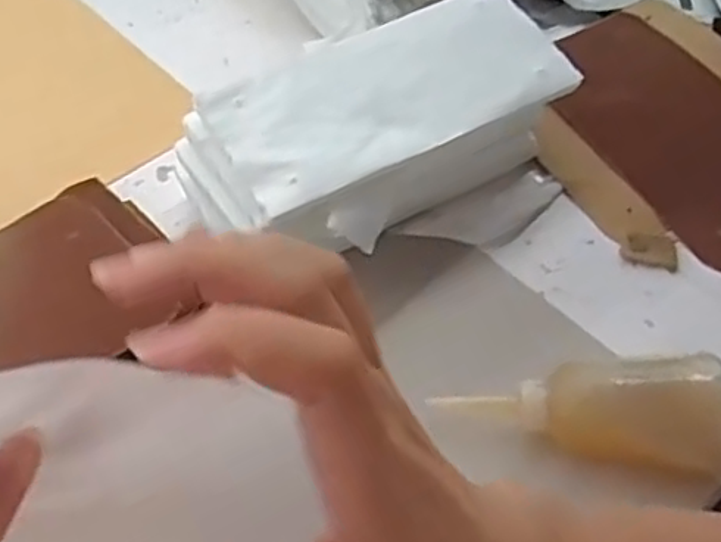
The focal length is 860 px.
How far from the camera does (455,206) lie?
2.087ft

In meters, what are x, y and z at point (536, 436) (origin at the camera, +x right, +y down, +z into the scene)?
(0.102, 0.095, 0.521)

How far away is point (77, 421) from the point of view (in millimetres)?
230

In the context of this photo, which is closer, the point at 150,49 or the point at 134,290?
the point at 134,290

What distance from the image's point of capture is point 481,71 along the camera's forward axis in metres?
0.60

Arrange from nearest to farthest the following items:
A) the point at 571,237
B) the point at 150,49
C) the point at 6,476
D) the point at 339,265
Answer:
the point at 6,476, the point at 339,265, the point at 571,237, the point at 150,49

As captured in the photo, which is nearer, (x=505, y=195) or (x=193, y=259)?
(x=193, y=259)

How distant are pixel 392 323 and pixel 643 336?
17.2 centimetres

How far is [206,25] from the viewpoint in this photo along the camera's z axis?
0.79m

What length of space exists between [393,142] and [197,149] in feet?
0.44

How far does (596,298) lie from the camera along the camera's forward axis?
61.1 cm

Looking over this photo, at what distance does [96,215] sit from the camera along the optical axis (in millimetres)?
605

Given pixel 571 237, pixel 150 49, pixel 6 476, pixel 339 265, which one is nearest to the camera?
pixel 6 476

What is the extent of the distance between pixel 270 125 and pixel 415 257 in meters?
0.14

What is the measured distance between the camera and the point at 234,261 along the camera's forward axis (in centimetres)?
21.6

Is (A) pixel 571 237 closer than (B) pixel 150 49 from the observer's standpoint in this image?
Yes

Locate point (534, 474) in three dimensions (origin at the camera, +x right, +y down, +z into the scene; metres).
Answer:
(0.101, 0.117, 0.522)

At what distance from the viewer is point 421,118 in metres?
0.58

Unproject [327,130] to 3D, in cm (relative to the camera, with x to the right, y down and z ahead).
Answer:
(-2.3, -9.4, 56.5)

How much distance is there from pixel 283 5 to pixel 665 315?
0.45 metres

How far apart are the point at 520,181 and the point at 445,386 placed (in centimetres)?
20.0

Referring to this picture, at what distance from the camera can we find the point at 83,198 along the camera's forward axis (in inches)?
24.68

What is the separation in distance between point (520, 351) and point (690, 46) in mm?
341
